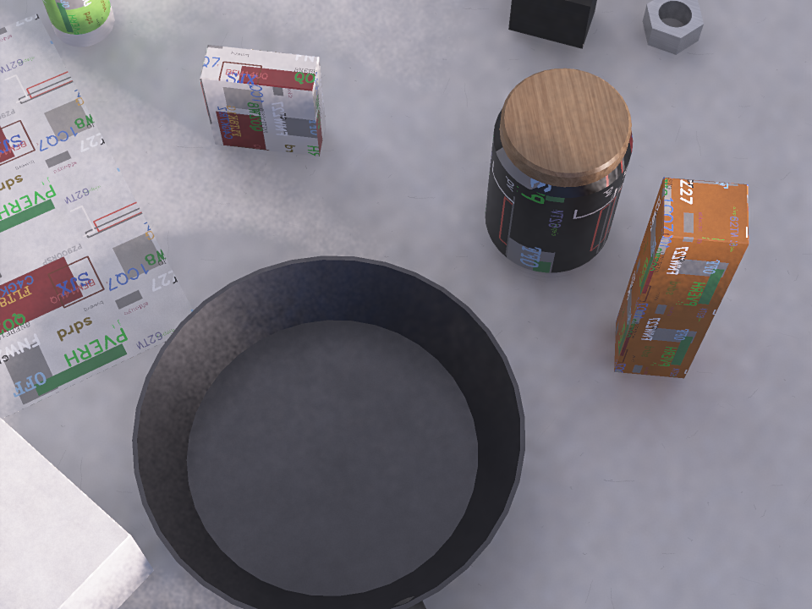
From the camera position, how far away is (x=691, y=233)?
0.708 metres

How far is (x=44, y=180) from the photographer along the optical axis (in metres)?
0.939

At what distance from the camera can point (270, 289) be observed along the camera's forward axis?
864 millimetres

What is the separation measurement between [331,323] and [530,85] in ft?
0.673

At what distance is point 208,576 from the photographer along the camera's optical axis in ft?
2.542

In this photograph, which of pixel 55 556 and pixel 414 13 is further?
pixel 414 13

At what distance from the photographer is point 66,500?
755 mm

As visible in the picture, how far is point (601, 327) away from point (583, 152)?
0.140m

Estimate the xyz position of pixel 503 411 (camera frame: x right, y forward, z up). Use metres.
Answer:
(0.061, 0.827, -0.067)

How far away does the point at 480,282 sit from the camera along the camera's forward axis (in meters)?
0.903

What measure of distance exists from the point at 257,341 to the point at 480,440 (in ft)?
0.532

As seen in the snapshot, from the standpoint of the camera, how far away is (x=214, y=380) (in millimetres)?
867

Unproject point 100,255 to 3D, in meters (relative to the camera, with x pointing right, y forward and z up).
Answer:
(-0.211, 0.912, 0.034)

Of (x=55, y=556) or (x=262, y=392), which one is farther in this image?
(x=262, y=392)

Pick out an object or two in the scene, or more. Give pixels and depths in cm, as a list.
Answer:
- pan (329,437): 84.9 cm

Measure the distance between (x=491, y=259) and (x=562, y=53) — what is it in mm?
183

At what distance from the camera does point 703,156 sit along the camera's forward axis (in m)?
0.947
